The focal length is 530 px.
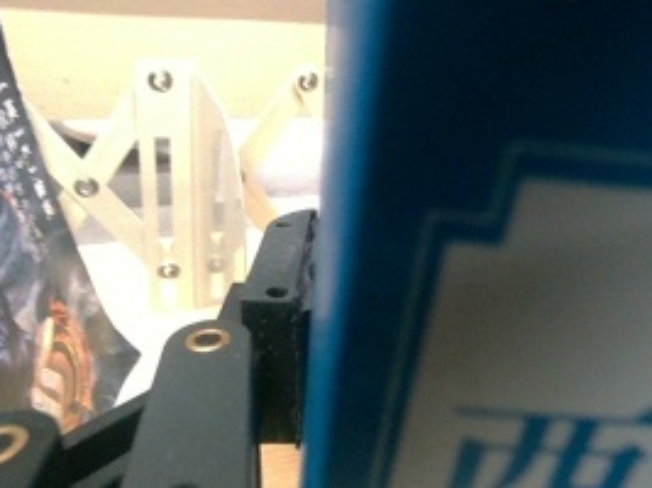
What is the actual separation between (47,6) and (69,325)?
124.3cm

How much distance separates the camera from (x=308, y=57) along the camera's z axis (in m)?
1.451

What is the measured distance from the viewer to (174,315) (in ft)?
1.035

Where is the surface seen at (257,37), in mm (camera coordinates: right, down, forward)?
(-181, -547, 1382)

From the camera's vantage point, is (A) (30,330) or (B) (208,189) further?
(B) (208,189)

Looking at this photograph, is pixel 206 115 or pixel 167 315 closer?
pixel 206 115

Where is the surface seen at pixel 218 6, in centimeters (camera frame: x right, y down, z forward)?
(-26.9, -59.7, 130.5)

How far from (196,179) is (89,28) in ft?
3.995

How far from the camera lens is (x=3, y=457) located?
0.058m

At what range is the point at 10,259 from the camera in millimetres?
186

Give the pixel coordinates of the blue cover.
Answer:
(584, 225)

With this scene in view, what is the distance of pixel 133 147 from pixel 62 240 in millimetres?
51

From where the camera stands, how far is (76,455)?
0.069m

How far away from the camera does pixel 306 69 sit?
24.8 cm

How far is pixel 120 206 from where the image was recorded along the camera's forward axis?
0.249 m

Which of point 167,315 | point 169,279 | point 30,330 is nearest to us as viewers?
point 30,330

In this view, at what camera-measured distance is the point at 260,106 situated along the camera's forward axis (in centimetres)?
149.4

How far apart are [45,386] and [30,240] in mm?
55
